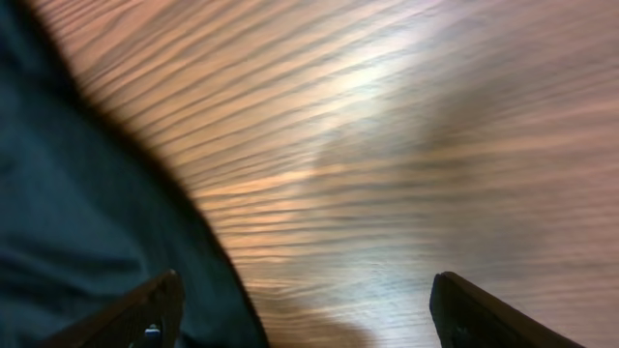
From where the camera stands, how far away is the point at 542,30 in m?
0.132

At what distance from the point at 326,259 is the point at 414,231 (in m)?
0.054

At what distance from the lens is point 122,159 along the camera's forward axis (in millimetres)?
208

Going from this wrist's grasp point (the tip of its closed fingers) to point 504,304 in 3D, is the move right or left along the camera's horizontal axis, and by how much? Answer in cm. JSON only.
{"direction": "right", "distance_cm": 4.4}

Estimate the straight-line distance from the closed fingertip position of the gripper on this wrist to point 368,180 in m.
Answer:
0.088

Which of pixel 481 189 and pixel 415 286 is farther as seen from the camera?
pixel 415 286

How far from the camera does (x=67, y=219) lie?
229mm

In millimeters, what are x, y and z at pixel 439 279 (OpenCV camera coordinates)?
(38, 31, 89)

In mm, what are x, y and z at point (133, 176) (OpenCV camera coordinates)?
(-114, 2, 207)

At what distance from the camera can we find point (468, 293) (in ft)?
0.247

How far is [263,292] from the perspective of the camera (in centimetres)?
20.9

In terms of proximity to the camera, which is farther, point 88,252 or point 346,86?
point 88,252

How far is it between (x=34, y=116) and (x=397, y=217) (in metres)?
0.247

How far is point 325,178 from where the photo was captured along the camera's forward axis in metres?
0.177

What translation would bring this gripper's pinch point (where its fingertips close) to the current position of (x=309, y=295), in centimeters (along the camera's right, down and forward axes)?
(0.2, 4.3, 10.4)

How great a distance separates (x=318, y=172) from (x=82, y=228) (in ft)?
0.597

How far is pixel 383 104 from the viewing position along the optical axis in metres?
0.158

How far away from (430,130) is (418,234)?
56 mm

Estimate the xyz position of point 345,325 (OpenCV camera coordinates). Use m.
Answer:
(0.025, 0.096, 0.196)

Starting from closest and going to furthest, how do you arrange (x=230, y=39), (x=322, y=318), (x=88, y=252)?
(x=230, y=39)
(x=322, y=318)
(x=88, y=252)

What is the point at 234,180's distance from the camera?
19.5 centimetres

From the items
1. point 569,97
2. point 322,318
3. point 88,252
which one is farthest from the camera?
point 88,252

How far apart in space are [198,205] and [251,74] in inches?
3.65

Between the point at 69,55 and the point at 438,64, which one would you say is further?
the point at 69,55

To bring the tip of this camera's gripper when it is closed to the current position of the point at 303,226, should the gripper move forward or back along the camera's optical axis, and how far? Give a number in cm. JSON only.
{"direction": "forward", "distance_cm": 9.4}

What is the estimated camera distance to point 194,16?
17.7 centimetres

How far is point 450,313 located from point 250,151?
0.135m
